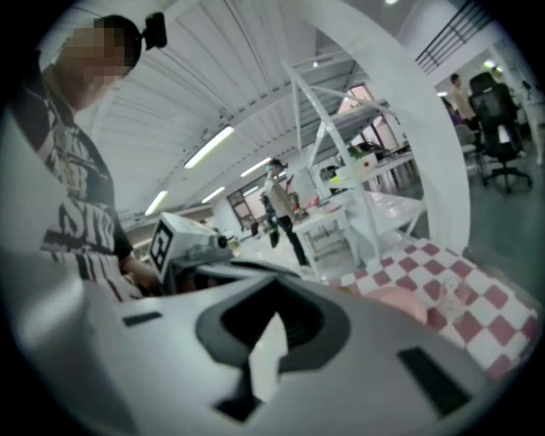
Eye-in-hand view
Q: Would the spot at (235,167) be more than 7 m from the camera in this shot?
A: No
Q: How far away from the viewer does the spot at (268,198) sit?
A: 1.62 m
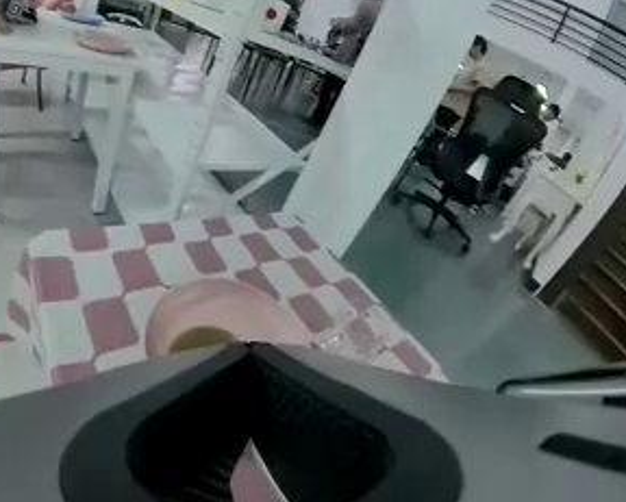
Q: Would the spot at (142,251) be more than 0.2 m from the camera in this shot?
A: Yes
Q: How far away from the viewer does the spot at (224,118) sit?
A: 1.28 m
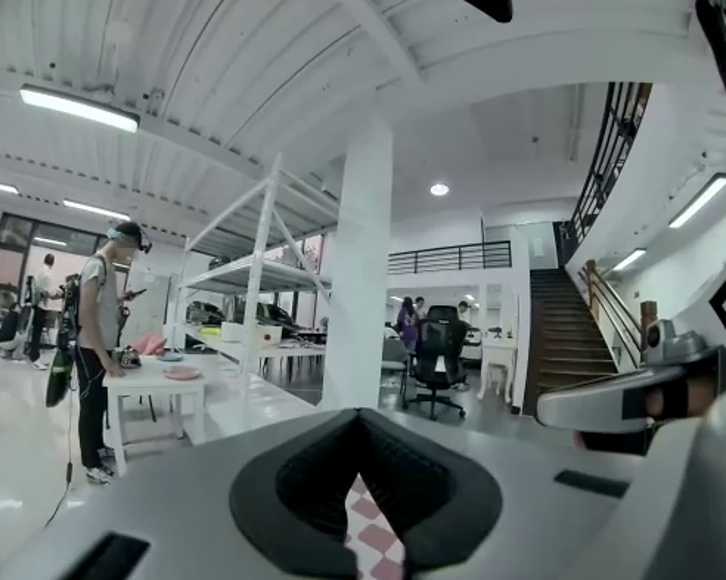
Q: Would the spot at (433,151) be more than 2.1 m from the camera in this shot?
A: Yes
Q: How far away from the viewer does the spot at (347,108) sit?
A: 1.55 m
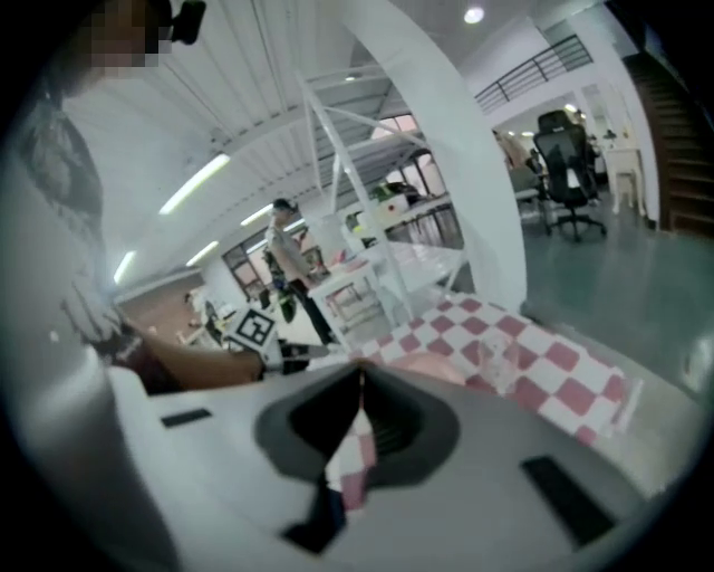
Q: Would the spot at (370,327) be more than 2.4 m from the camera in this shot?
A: No
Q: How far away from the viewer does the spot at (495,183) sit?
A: 0.60 m
